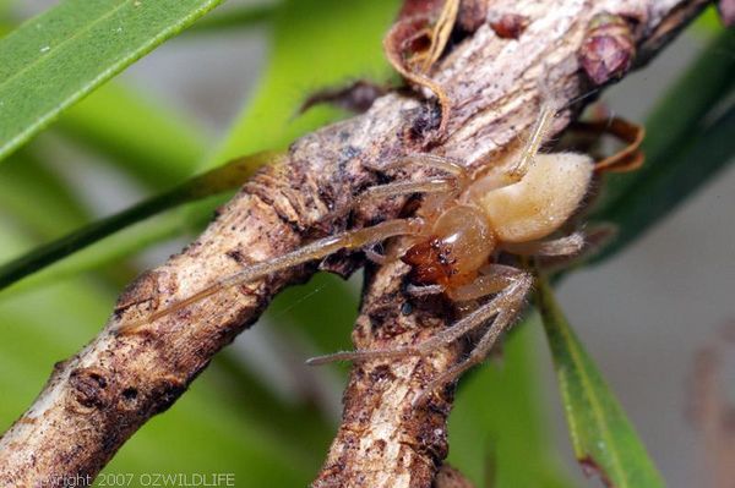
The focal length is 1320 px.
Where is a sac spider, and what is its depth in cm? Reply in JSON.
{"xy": [459, 241], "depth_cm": 4.8}
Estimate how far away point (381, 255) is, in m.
0.05
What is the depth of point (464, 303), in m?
0.05
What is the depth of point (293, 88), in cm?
5.5
